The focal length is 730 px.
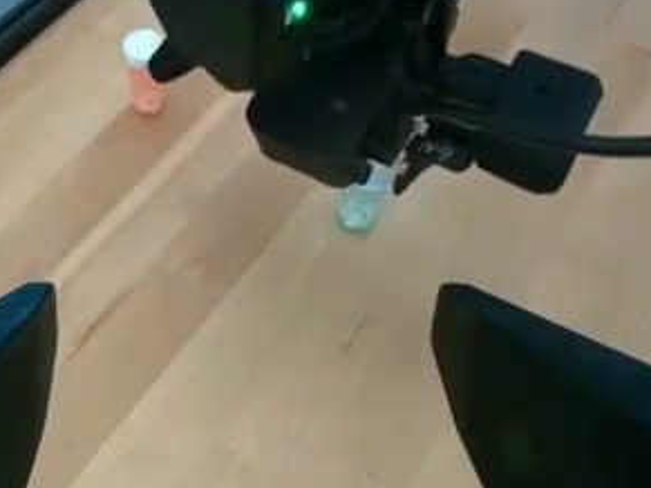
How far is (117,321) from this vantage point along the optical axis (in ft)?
1.377

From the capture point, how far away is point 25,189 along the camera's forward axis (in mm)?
451

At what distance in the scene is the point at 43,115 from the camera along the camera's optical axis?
481 millimetres

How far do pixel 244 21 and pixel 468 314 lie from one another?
0.153 m

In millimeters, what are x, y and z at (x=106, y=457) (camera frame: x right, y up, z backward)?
(-119, -116, -383)

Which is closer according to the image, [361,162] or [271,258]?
[361,162]

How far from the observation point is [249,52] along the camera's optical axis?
23.5 cm

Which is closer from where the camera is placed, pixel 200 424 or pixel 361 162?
pixel 361 162

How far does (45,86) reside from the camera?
0.492 m

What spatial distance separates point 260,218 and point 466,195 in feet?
0.440

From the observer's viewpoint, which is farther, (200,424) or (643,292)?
(643,292)

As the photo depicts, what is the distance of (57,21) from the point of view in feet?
1.713

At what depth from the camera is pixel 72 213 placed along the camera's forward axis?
1.470 ft

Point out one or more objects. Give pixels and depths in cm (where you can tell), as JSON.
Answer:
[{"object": "green bottle", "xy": [363, 204], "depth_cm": 47.3}, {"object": "small pinkish bottle", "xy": [139, 77]}]

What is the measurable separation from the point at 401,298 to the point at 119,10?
30.5 centimetres

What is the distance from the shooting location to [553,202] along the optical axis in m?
0.498

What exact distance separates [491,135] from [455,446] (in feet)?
0.586

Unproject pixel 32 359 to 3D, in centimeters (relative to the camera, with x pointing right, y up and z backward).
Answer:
(-3.8, -1.5, -8.9)
